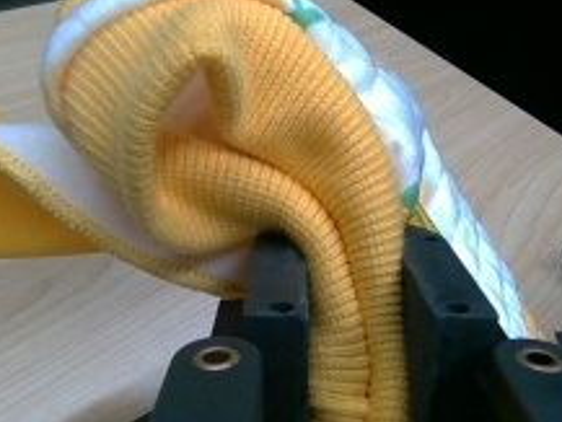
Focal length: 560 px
[request] I want to know how far the point at (226, 229) is from the camera. In cm, please. Answer in JSON.
[reply] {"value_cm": 9.5}
[request] Point to the cloth. Answer in JSON.
[reply] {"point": [260, 148]}
